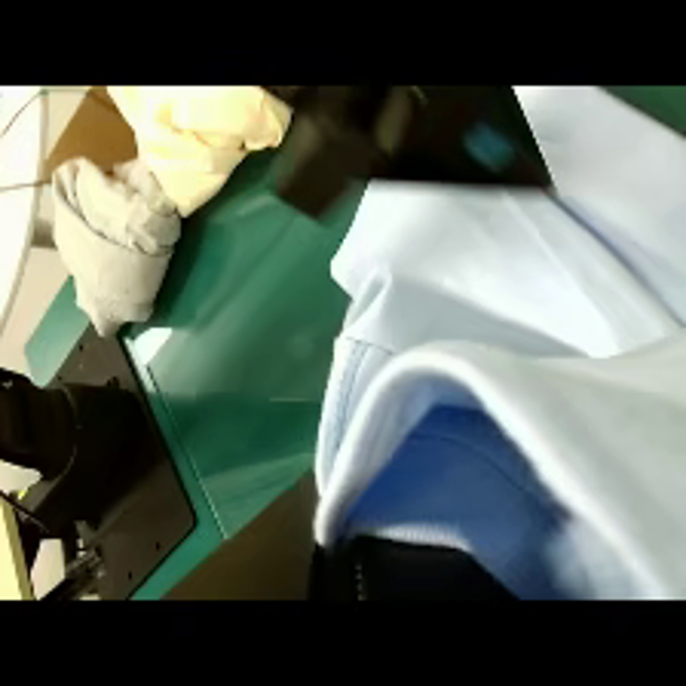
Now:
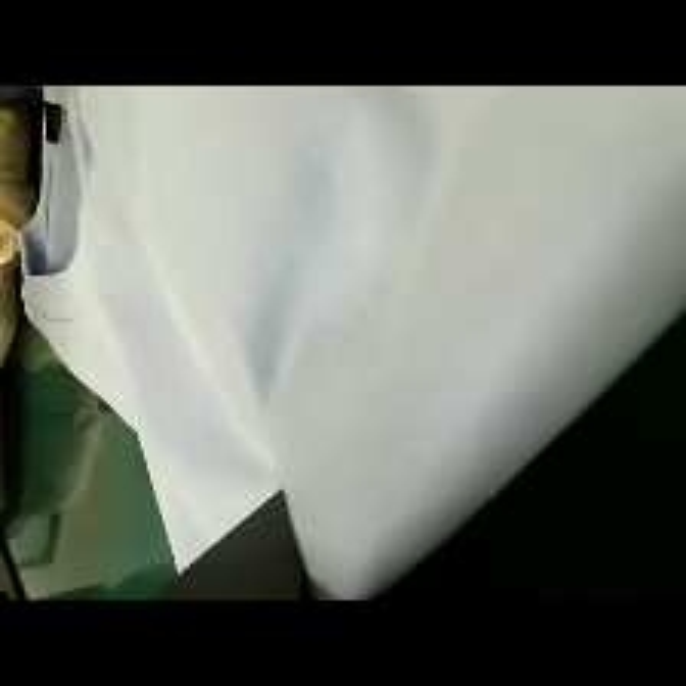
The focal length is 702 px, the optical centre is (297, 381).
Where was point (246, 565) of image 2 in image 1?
on the gripper
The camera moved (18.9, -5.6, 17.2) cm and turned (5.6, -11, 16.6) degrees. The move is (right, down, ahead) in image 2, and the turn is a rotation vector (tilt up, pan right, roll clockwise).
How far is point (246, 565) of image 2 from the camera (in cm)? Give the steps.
In image 1: it moves with the camera, so can't triangulate
Depth ~ 11.4 cm
